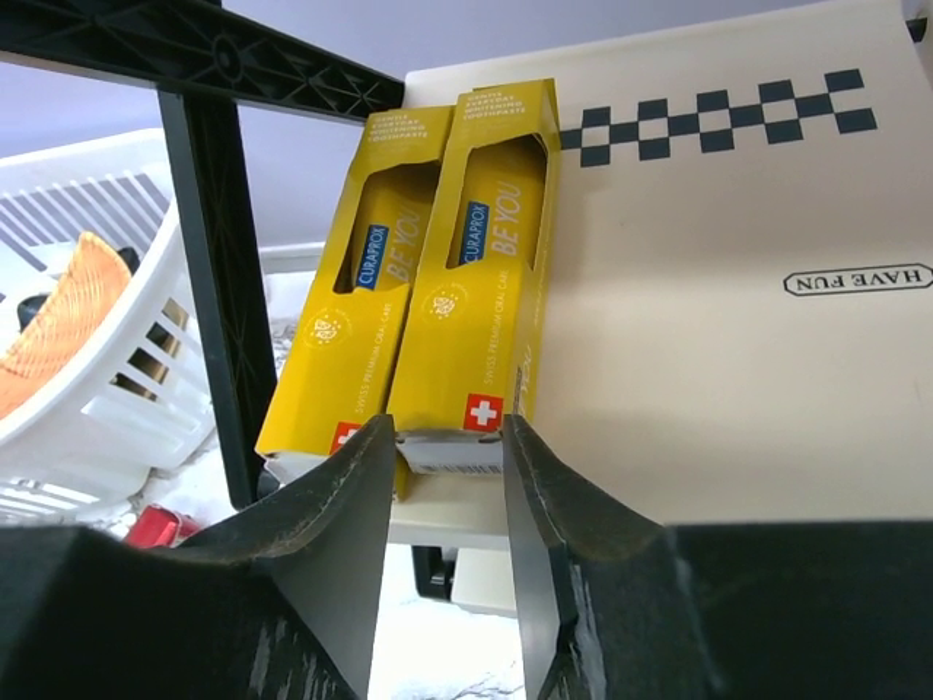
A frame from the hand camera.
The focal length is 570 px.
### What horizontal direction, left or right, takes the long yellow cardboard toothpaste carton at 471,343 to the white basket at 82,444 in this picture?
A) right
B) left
B

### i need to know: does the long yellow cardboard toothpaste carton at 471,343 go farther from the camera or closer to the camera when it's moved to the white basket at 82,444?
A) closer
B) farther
B

